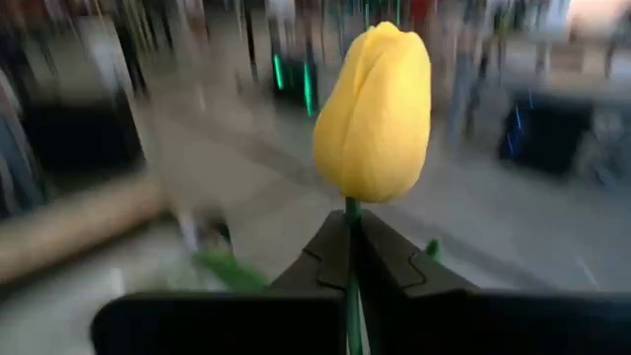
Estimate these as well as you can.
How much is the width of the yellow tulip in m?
0.030 metres.
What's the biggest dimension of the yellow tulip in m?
0.049 metres.
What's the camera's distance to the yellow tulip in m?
0.085 metres.
